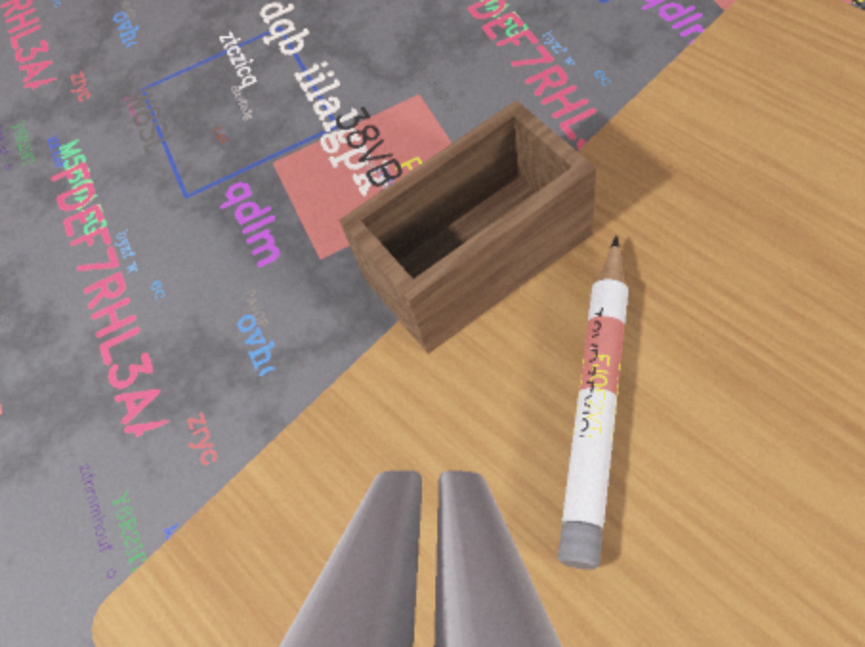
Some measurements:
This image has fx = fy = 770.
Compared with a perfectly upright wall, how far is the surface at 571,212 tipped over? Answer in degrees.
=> 0°.
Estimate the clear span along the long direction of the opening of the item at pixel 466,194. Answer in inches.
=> 2.8 in.
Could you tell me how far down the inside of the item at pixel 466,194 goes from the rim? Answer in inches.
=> 1.4 in.
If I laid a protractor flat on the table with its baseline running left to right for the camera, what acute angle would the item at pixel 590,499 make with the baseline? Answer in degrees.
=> 78°.
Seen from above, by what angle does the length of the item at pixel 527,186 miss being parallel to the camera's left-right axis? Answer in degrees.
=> 36°.
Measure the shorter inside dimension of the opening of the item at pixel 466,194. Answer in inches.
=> 1.3 in.
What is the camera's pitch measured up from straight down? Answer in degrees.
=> 30°.
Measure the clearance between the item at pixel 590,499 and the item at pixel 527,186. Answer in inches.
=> 0.4 in.
